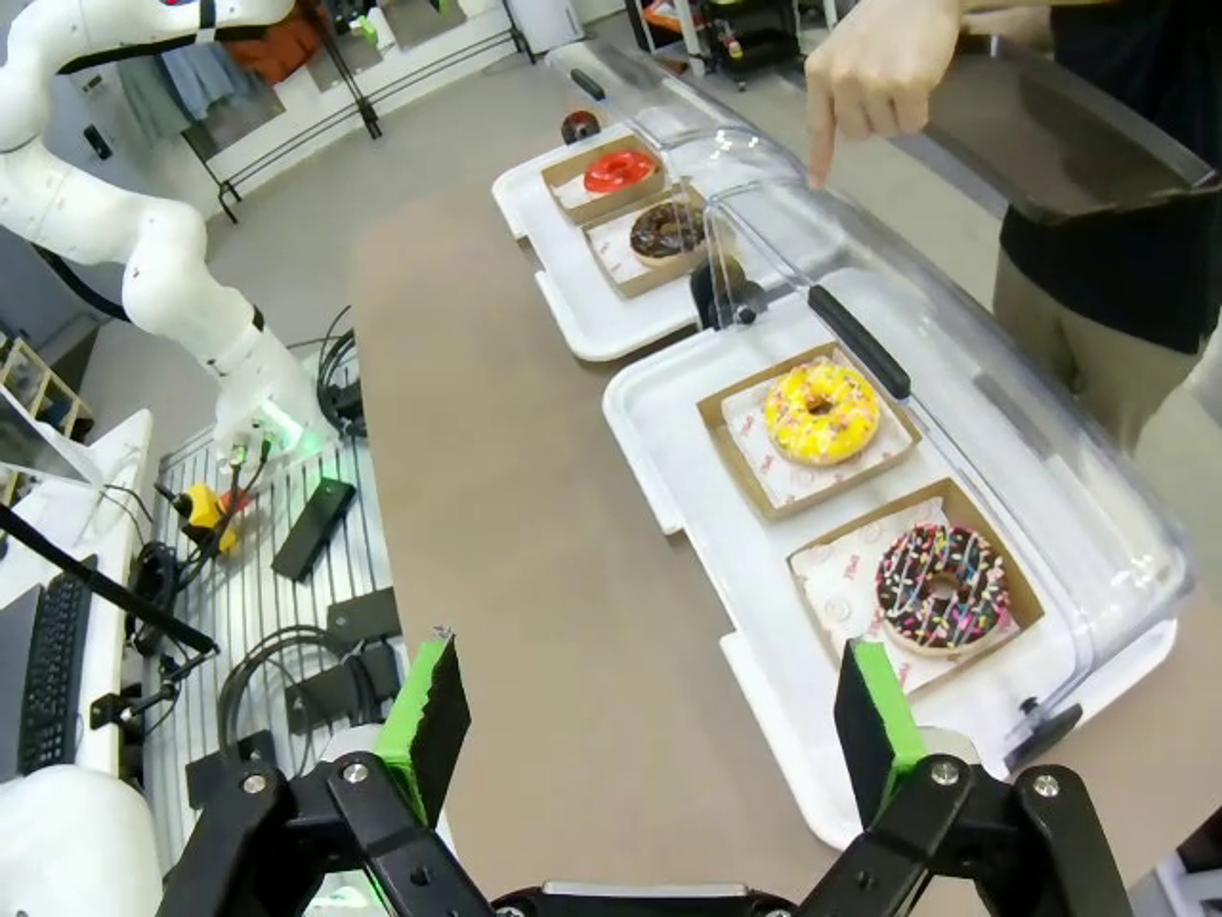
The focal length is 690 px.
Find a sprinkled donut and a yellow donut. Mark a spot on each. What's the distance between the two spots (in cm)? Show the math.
Sprinkled donut: at (944, 597), depth ≈ 42.4 cm
Yellow donut: at (821, 409), depth ≈ 56.5 cm
Offset in the image plane ≈ 14.4 cm
Depth offset = 56.5 - 42.4 = 14.1 cm
Total distance = √(offset in the image plane² + depth offset²) = √(14.4² + 14.1²) = 20.2 cm
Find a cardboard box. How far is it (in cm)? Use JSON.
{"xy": [711, 405], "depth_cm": 58.1}
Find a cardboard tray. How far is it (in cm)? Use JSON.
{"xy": [961, 514], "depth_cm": 46.0}
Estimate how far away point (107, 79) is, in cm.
262.8
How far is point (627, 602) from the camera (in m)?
0.531
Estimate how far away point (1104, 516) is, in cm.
28.6
